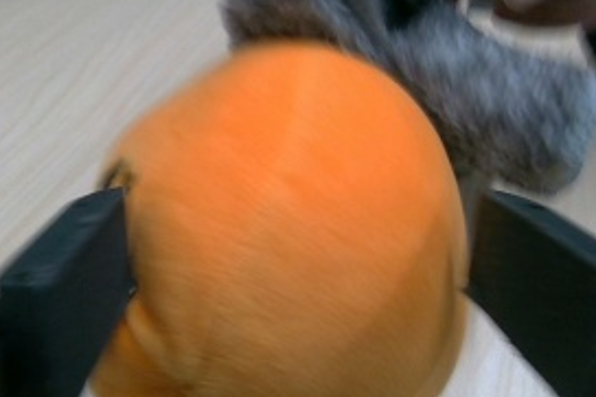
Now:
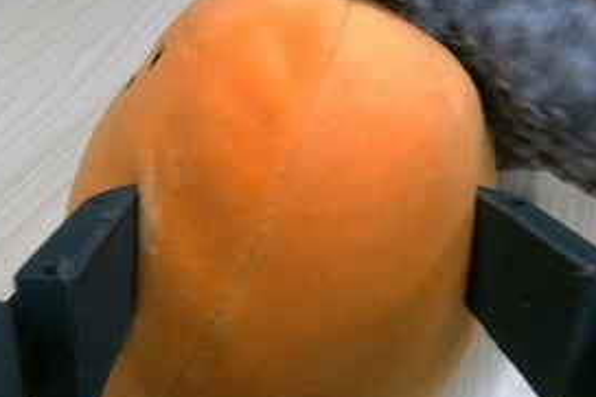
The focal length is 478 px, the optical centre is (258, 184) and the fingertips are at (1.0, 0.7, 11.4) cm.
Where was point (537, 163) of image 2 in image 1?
[468, 167]
